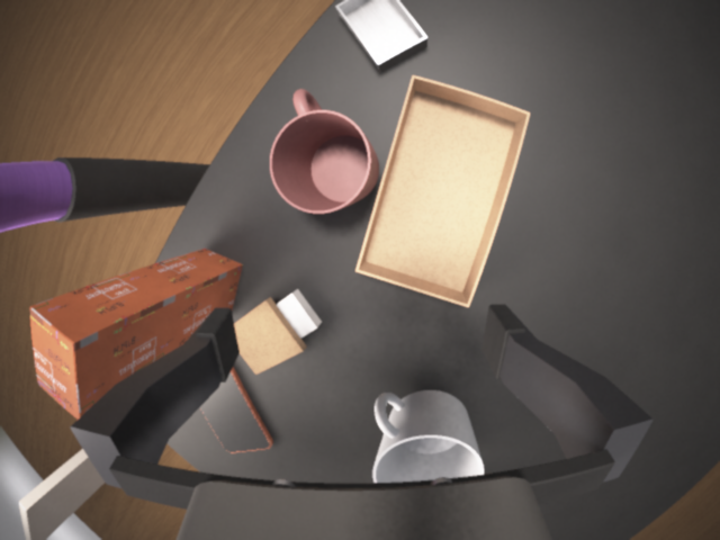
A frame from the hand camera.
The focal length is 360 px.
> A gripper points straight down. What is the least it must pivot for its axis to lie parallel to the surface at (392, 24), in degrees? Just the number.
90
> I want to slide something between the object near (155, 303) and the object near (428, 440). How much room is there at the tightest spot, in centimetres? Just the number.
17.3
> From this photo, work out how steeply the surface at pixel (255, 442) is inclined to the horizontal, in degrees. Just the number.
0
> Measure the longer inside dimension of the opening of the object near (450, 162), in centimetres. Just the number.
16.3
